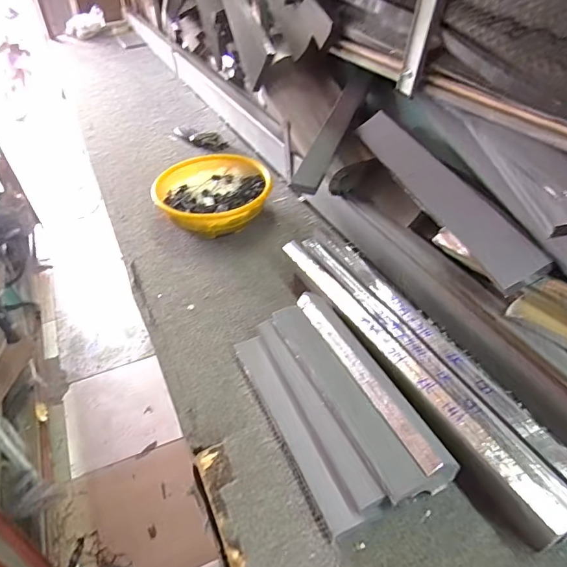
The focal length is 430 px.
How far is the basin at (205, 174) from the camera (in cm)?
87.0
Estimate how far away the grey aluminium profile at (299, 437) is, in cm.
53.1
